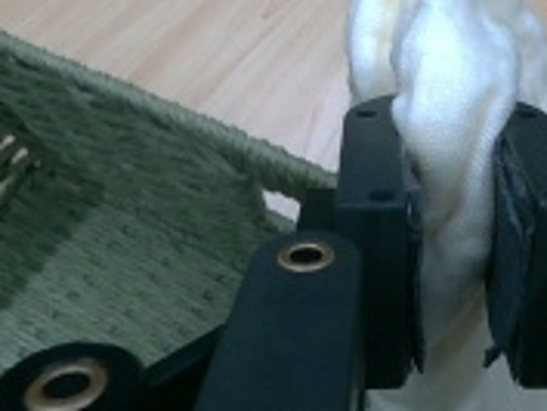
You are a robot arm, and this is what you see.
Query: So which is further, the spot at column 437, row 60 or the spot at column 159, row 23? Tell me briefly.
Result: The farther one is the spot at column 159, row 23.
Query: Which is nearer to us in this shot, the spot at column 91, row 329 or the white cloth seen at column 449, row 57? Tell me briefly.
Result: Going with the white cloth seen at column 449, row 57.
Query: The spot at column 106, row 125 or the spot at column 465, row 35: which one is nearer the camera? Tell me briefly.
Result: The spot at column 465, row 35, by the look of it.
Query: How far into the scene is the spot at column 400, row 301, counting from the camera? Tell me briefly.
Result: The spot at column 400, row 301 sits about 3 in away.
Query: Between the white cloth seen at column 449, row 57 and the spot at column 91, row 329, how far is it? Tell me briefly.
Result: It comes to 9 in.
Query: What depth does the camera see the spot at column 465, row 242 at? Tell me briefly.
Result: It's 4 in away.
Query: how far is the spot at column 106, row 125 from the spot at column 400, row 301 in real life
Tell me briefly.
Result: They're about 7 in apart.
